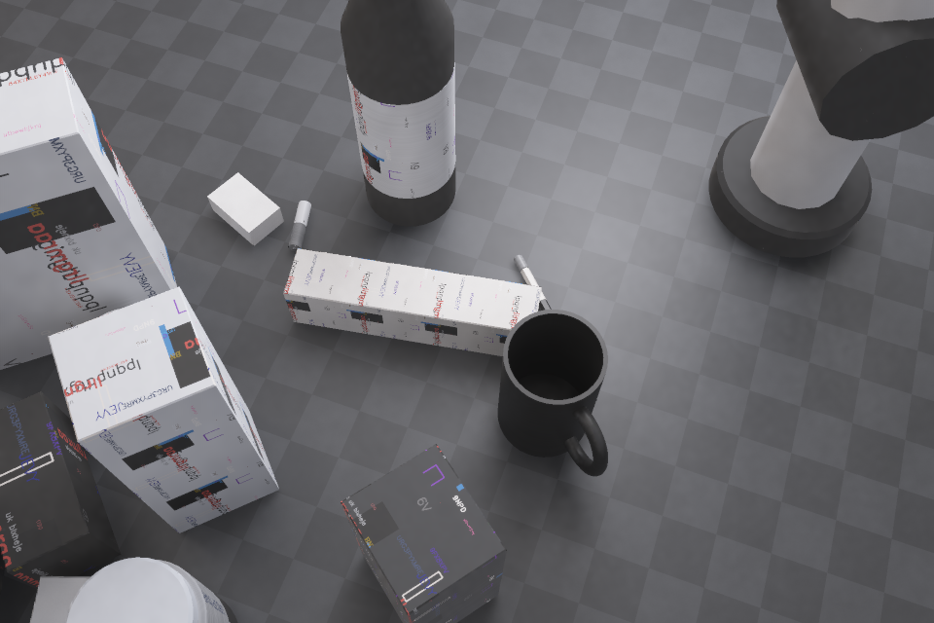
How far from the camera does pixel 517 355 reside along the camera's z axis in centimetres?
62.9

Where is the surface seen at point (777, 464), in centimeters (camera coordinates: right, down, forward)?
(22.5, 11.1, 65.0)

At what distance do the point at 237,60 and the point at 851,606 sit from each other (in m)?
0.677

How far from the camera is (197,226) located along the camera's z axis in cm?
74.3

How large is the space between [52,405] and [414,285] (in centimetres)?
26.6

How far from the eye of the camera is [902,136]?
791 mm

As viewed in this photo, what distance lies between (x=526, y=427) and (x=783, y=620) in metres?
0.213

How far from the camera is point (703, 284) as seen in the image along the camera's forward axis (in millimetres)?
720

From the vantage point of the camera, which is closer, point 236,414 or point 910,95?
point 236,414

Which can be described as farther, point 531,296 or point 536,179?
point 536,179

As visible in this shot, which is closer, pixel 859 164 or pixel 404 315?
pixel 404 315

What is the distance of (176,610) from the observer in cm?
49.0

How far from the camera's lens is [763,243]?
72.2 cm

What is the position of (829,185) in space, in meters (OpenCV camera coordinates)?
(0.278, -0.097, 0.687)

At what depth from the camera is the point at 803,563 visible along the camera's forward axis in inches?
24.29

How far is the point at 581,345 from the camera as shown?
24.19 inches

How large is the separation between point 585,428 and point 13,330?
413mm

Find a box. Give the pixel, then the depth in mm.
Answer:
(427,540), 492 mm
